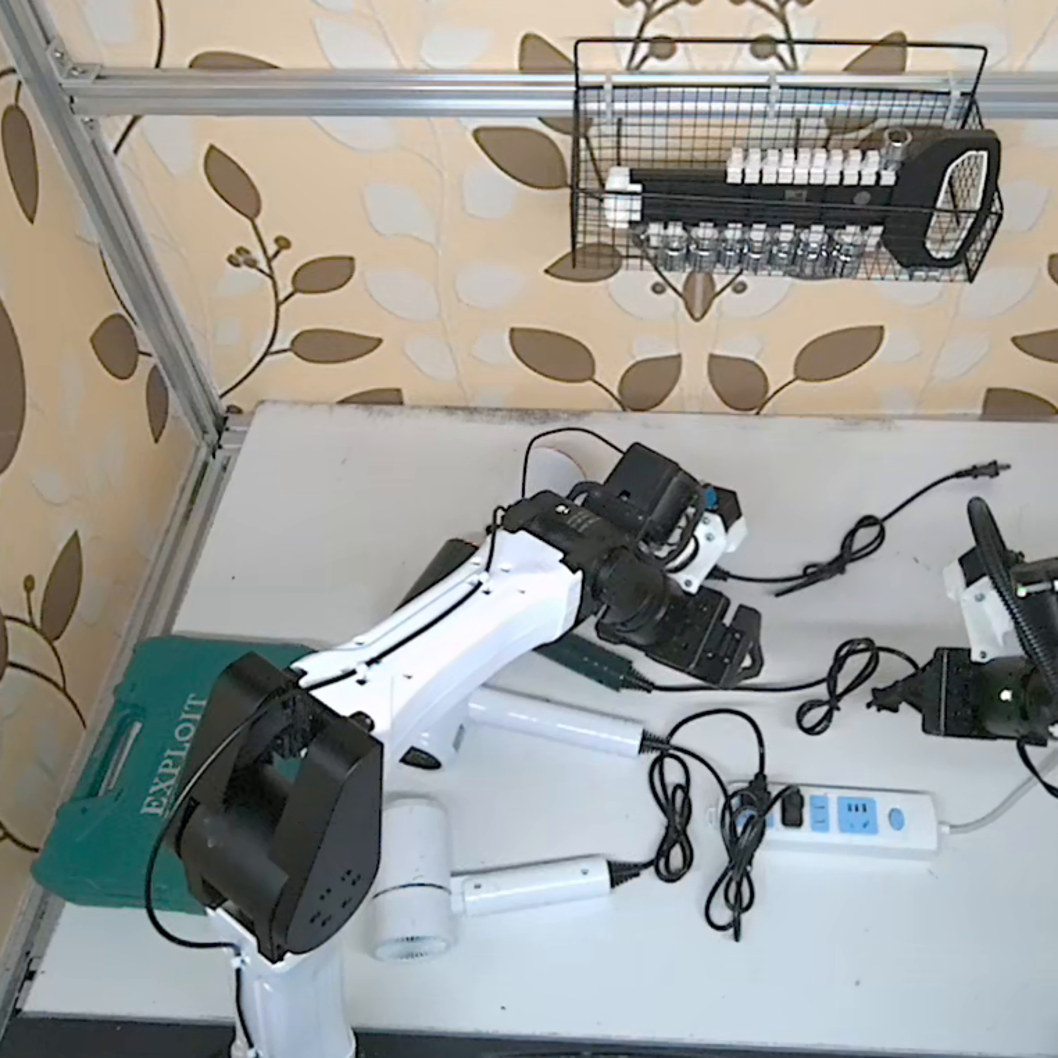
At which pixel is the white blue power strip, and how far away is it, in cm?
(864, 819), 88.7 cm
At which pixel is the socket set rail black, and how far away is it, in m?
(928, 193), 0.852 m
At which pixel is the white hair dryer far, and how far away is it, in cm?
(865, 536), 111.2 cm
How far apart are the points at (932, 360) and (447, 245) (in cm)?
57.0
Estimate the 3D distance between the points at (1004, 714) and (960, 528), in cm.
43.0
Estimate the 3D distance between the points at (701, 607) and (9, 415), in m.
0.653
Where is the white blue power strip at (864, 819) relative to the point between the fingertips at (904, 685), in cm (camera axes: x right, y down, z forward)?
-2.7, 12.2, 2.9
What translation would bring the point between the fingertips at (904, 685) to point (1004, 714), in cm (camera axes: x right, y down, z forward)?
3.4, -0.1, -13.6
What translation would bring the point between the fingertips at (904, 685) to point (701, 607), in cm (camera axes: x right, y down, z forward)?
-17.5, -7.2, -7.8
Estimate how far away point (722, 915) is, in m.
0.852
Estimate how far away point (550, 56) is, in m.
0.925
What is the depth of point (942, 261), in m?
0.903
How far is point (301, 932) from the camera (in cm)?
49.0
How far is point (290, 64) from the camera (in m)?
0.943
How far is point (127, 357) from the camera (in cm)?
112.6
